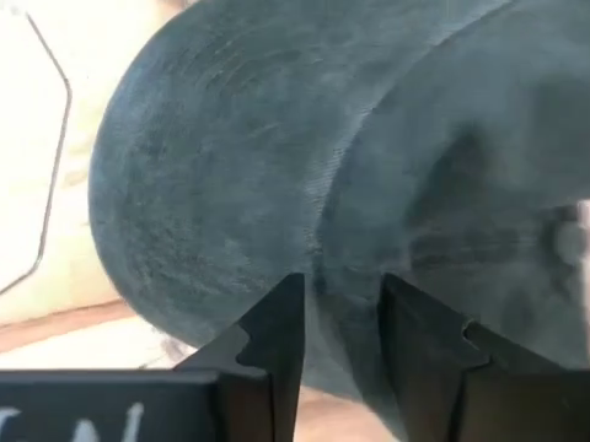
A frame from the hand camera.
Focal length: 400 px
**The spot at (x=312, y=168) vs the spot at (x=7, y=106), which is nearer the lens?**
the spot at (x=312, y=168)

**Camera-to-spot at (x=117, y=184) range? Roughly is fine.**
0.13 m

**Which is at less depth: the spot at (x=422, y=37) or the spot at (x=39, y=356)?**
the spot at (x=422, y=37)

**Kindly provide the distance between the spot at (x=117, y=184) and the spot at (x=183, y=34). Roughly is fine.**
0.05 m

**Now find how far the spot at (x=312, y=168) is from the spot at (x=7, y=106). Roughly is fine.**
0.17 m

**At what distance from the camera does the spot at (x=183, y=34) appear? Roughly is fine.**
0.12 m

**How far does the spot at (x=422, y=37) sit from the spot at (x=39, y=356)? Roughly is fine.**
0.20 m

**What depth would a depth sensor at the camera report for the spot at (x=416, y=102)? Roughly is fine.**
0.11 m

